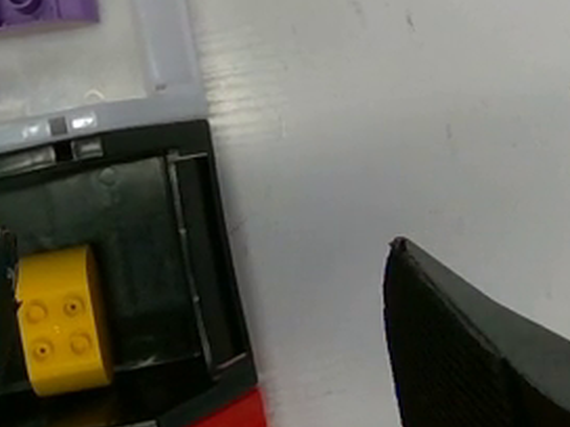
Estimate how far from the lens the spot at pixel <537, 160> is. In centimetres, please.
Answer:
around 40.1 centimetres
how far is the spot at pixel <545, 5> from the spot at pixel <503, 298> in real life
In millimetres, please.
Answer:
around 142 millimetres
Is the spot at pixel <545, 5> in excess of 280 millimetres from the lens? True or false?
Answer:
true
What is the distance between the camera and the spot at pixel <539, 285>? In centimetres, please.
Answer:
around 40.6 centimetres
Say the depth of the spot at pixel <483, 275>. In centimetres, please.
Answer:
around 40.3 centimetres
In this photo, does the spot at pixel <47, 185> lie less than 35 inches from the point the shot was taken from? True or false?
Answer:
true
